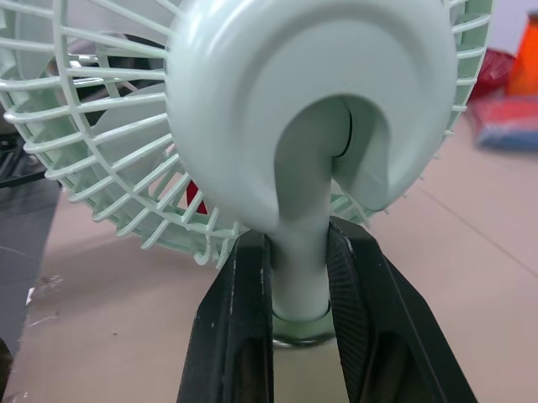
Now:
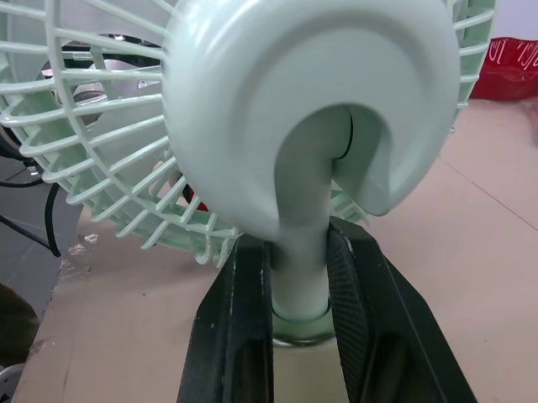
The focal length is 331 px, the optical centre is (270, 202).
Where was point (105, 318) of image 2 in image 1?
[80, 354]
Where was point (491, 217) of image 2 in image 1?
[434, 208]
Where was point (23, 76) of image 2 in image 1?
moved
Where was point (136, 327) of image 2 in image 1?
[112, 358]
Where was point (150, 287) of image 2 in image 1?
[122, 316]
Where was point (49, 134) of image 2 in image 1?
moved
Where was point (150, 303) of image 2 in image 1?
[123, 332]
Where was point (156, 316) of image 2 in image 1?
[131, 345]
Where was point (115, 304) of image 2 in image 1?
[89, 338]
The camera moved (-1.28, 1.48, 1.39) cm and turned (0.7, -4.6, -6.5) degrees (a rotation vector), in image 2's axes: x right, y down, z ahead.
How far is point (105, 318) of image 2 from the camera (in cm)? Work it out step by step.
Match in image 1: (80, 354)
Lens distortion: small
Corrected for the turn = (80, 354) rotated by (-0.7, 4.6, 6.5) degrees = (98, 332)
Parallax in y = 332 - 318 = 14 px
Pixels from centre = 332 - 202 = 130 px
Depth = (focal length * move down - pixels from centre * move ahead) / parallax = (331 * 1.48 - 130 * 1.39) / 14 = (489.88 - 180.7) / 14 = 309.18 / 14 = 22.1 cm
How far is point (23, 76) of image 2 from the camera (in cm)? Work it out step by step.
Match in image 1: it moved, so can't triangulate
Estimated depth: about 7.2 cm
